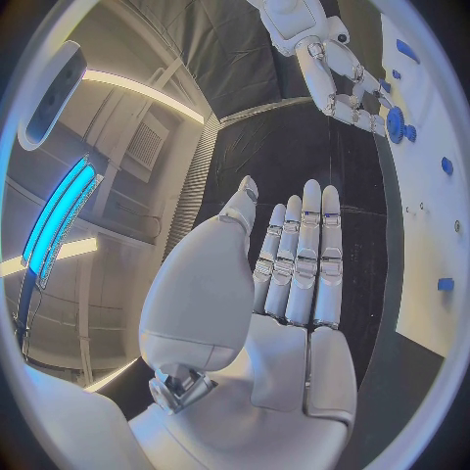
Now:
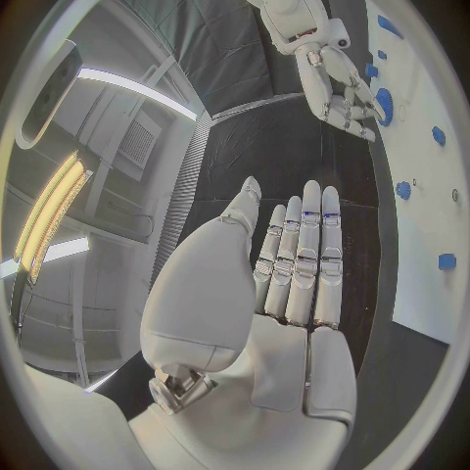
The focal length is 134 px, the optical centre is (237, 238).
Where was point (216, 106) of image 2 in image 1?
[224, 109]
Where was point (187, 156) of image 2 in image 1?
[195, 158]
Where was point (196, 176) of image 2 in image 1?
[204, 179]
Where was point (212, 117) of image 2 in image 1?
[220, 120]
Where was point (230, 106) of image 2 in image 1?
[238, 109]
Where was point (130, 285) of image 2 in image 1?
[137, 285]
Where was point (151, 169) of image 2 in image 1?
[158, 171]
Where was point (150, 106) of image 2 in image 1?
[157, 108]
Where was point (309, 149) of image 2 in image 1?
[318, 155]
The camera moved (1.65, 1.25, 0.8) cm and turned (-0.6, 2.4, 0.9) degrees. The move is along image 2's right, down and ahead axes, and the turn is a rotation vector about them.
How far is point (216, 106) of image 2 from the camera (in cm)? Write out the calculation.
Match in image 1: (224, 109)
Lens distortion: small
With the camera's turn undone = (224, 109) rotated by (0.6, -2.4, -0.9) degrees = (216, 106)
Shift in x = 216 - 216 = 0 px, too small to triangulate
Depth ≈ 112.2 cm
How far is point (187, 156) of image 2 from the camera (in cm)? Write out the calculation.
Match in image 1: (195, 158)
Lens distortion: too large to triangulate
Depth ≈ 140.7 cm
